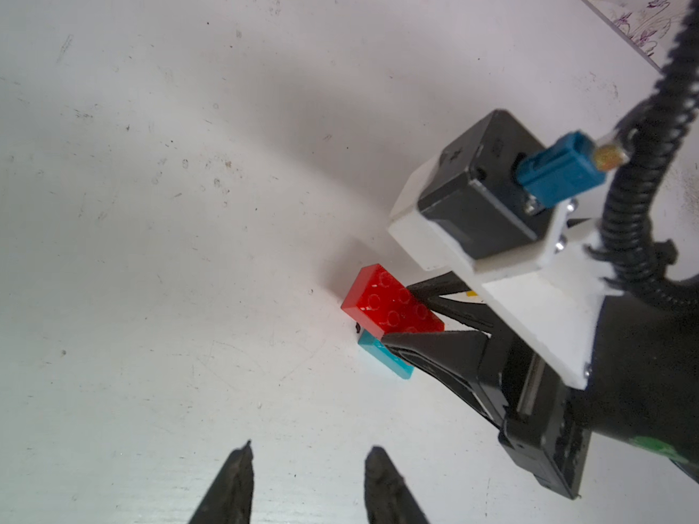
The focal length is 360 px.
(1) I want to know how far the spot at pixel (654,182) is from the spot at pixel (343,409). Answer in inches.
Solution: 8.1 in.
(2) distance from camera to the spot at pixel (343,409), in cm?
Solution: 25.0 cm.
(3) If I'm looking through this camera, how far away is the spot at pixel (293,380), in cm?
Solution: 23.5 cm.
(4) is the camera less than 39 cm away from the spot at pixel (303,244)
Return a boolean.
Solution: True
